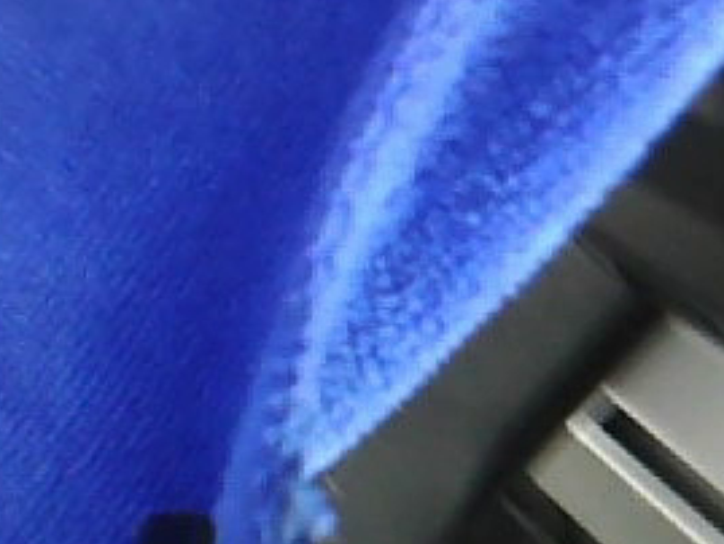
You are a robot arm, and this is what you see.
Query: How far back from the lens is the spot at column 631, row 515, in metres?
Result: That's 0.397m.
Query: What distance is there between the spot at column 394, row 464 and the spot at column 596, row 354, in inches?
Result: Around 2.6in.
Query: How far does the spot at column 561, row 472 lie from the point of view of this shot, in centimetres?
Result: The spot at column 561, row 472 sits about 41.2cm away.
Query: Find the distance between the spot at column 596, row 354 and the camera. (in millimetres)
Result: Approximately 335mm.
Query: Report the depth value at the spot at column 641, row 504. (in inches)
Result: It's roughly 15.4in from the lens.
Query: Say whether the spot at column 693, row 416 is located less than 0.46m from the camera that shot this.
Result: Yes
